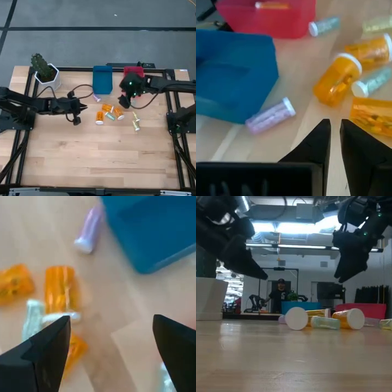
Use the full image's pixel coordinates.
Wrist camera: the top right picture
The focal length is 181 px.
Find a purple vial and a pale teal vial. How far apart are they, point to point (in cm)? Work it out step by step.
Purple vial: pixel (271, 115), depth ≈ 23.2 cm
Pale teal vial: pixel (373, 82), depth ≈ 25.2 cm
Gap across the image ≈ 14.4 cm
Depth gap = 25.2 - 23.2 = 2.0 cm
Distance = √(gap across the image² + depth gap²) = √(14.4² + 2.0²) = 14.5 cm
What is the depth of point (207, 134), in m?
0.25
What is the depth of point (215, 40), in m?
0.30
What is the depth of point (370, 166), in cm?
6.1
